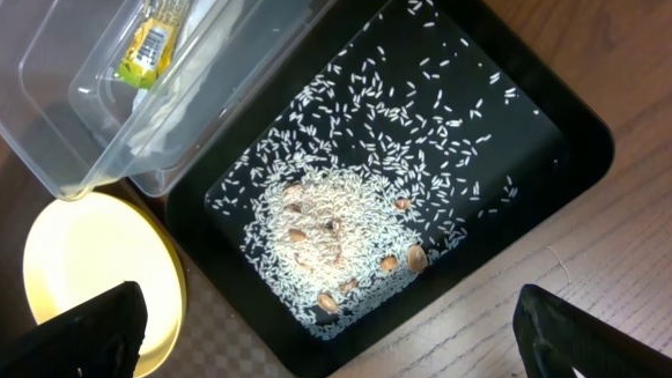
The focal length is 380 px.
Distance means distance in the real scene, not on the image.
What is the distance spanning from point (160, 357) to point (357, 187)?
9.82 inches

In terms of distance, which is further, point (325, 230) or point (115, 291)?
point (325, 230)

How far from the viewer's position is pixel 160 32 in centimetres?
27.3

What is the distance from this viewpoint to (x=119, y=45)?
29.1 cm

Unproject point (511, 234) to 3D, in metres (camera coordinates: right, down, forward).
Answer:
(0.119, 0.030, 0.257)

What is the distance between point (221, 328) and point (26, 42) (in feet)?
0.901

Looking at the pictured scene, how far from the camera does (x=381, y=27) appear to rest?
0.268 metres

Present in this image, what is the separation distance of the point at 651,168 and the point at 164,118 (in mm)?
324

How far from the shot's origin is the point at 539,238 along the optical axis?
0.870 ft

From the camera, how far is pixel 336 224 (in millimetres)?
298

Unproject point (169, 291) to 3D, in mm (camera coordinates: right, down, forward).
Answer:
(-155, 96, 346)

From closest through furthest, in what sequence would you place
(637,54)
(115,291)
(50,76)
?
1. (115,291)
2. (637,54)
3. (50,76)

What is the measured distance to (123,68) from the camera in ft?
0.916

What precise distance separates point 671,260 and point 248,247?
0.302 m

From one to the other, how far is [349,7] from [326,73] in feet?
0.161

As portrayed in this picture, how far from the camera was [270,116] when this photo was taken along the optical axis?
29.9 cm

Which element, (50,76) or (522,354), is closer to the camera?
(522,354)

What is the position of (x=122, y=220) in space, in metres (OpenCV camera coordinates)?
(-0.199, 0.029, 0.343)

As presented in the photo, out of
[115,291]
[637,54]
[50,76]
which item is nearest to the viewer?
[115,291]

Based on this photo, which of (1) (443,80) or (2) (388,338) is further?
(2) (388,338)

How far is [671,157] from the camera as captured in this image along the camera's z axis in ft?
0.782

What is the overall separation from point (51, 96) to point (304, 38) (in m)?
0.204

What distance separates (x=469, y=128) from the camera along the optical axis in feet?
0.867
